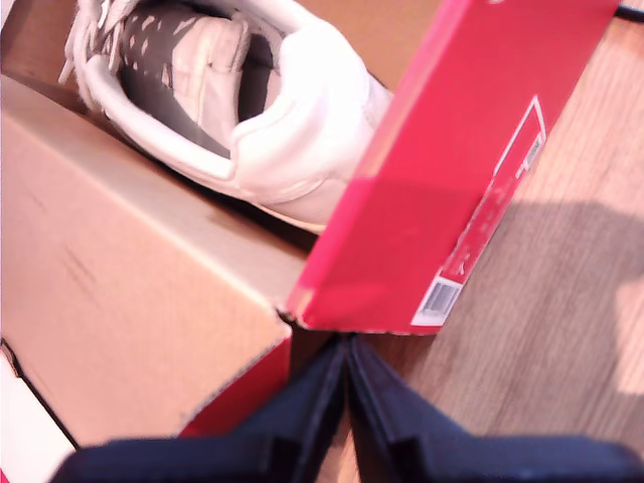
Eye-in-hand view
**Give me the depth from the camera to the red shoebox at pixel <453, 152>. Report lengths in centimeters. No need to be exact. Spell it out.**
thirteen centimetres

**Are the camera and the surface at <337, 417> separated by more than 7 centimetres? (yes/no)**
yes

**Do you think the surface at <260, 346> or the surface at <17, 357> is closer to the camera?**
the surface at <260, 346>

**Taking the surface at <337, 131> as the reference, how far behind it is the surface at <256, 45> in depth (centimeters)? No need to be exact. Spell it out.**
seven centimetres

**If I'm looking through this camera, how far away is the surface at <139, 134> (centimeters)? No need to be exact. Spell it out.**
nineteen centimetres

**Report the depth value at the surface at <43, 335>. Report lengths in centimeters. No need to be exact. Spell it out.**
twenty-five centimetres

